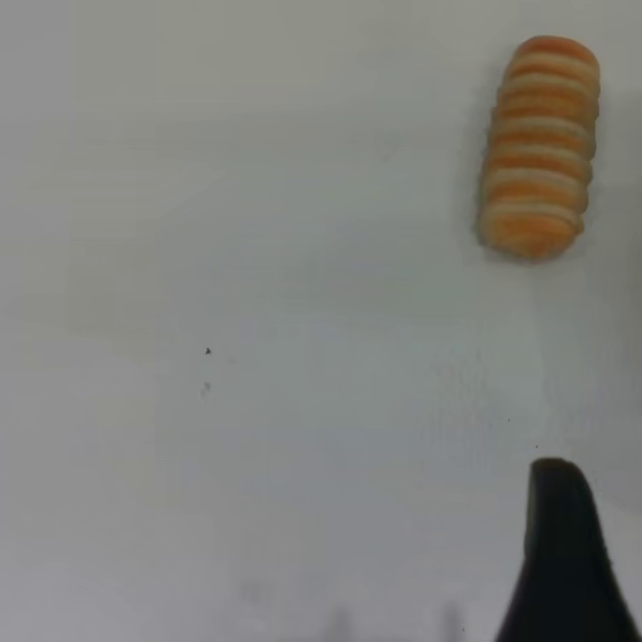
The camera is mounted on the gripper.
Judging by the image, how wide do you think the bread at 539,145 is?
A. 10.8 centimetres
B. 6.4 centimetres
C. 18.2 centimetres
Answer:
B.
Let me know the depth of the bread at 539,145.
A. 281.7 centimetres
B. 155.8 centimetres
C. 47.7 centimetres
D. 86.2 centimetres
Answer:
C.
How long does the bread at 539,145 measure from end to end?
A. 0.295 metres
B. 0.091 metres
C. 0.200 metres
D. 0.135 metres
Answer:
D.
